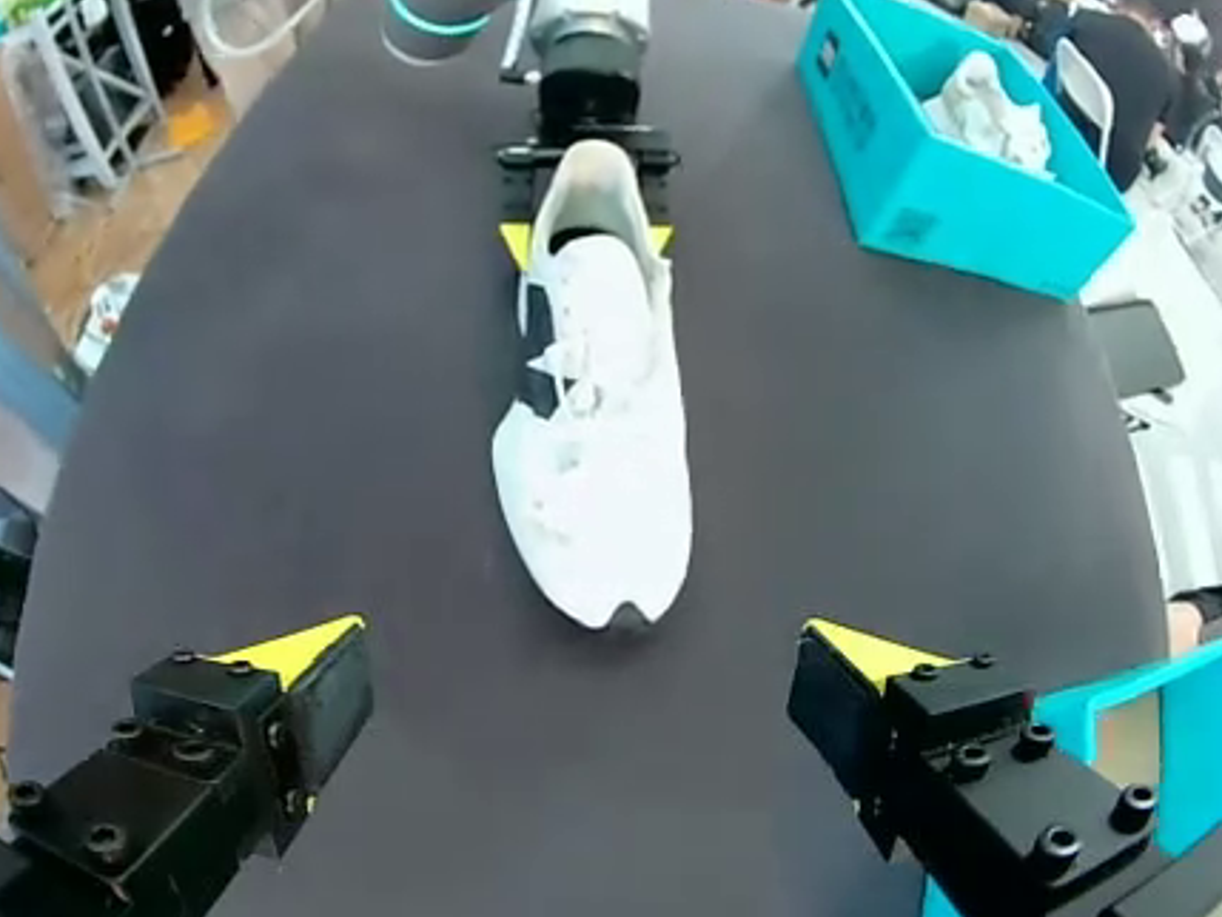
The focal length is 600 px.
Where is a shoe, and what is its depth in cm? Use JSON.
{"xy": [591, 468], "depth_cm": 30.2}
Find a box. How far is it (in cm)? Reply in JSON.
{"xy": [932, 203], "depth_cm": 43.7}
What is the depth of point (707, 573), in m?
0.352
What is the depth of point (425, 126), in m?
0.525
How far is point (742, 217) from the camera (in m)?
0.499
